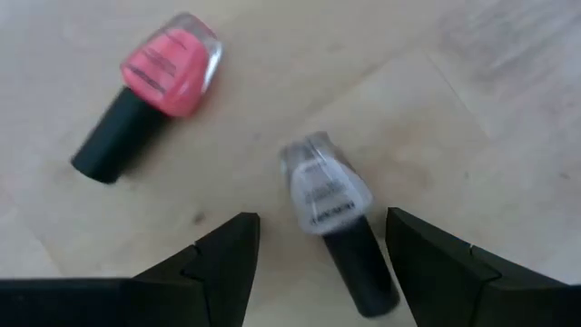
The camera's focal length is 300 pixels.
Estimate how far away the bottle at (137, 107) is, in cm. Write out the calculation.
True size: about 6.4 cm
Opposite edges: (77, 168), (213, 32)
Size in the image = sqrt((213 - 77)^2 + (168 - 32)^2) = 192 px
Distance from the camera = focal length * true size / size in the image = 300 * 6.4 / 192 = 10.0 cm
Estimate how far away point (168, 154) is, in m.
0.104
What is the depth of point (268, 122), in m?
0.104
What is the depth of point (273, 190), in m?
0.104
